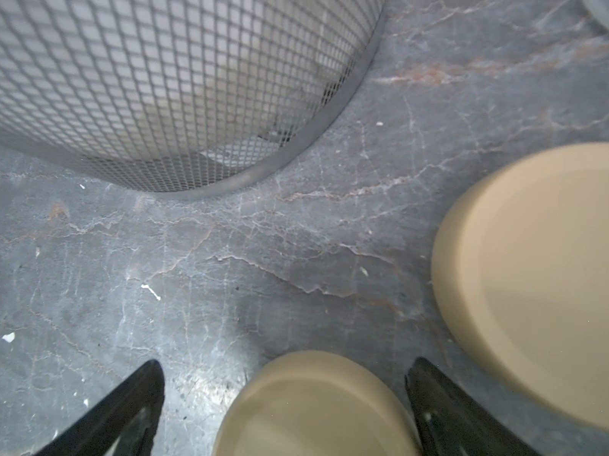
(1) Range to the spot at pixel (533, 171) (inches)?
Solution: About 3.6 in.
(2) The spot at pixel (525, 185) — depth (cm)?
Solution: About 9.0 cm.
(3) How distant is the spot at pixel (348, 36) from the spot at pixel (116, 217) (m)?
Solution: About 0.159 m.
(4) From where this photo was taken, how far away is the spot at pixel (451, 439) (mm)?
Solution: About 82 mm.
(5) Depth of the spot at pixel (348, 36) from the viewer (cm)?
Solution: About 10.4 cm.
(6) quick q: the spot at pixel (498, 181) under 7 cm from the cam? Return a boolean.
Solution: False
